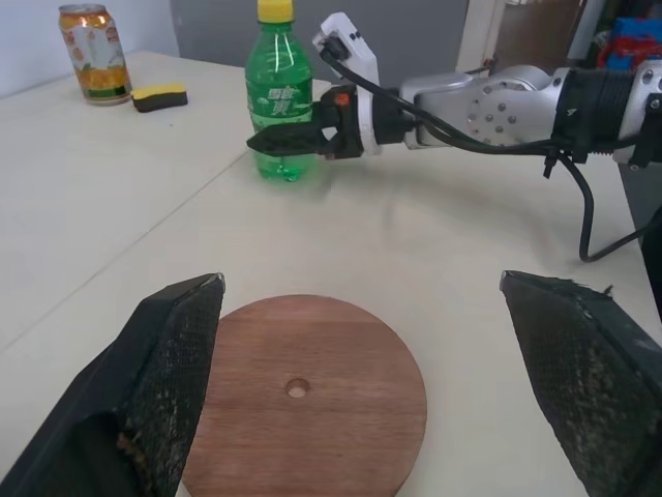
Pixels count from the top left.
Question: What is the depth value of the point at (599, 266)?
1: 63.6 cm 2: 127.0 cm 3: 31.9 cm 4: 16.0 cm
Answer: 3

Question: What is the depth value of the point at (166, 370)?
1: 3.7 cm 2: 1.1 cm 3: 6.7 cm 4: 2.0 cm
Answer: 3

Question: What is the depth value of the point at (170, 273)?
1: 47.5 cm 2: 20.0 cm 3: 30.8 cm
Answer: 3

